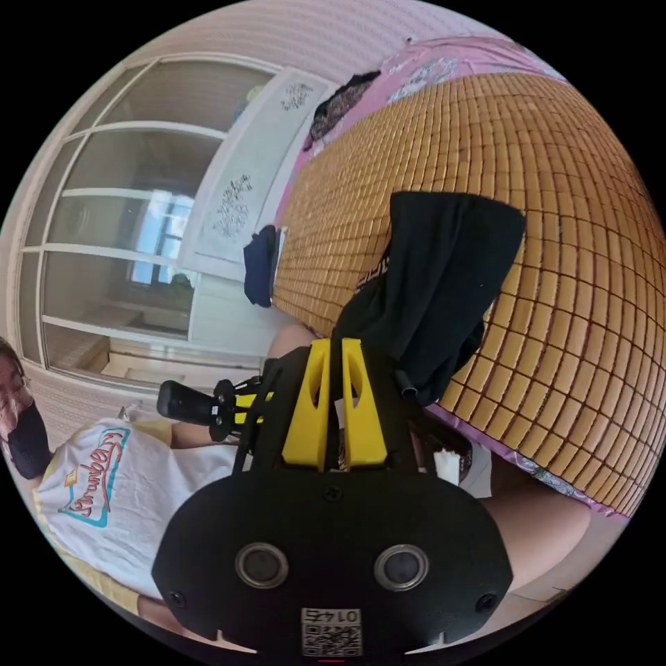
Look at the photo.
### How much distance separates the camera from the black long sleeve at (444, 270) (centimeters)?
18.9 cm

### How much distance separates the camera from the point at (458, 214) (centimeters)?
17.9 cm

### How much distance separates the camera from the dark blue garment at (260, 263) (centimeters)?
83.2 cm

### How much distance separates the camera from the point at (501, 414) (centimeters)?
16.0 cm

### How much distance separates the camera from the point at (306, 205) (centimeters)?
70.1 cm

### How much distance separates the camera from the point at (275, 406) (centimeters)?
7.4 cm

